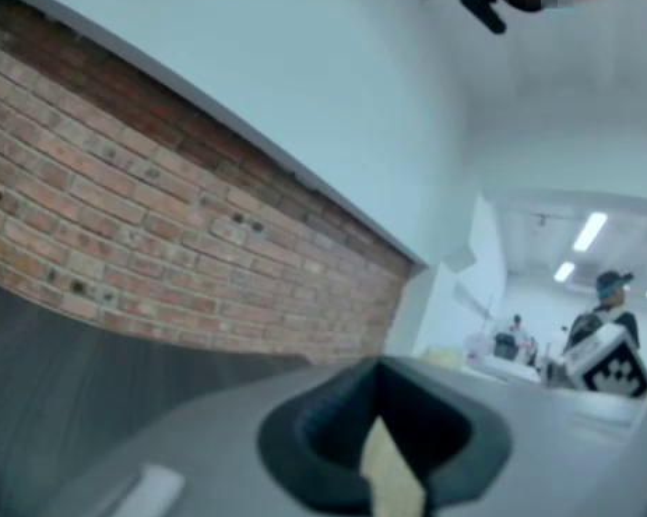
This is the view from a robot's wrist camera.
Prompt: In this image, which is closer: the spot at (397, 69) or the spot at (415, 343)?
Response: The spot at (397, 69)

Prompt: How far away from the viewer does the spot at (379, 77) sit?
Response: 73.1 cm

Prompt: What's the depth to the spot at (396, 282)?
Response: 125.7 cm

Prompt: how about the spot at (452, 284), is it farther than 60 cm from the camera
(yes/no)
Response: Yes

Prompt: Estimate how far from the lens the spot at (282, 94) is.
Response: 53.8 cm

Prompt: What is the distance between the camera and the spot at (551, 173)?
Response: 81.9 cm

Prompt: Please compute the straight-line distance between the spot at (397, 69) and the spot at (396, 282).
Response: 120.6 cm

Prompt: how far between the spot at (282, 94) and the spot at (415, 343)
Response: 137.5 cm

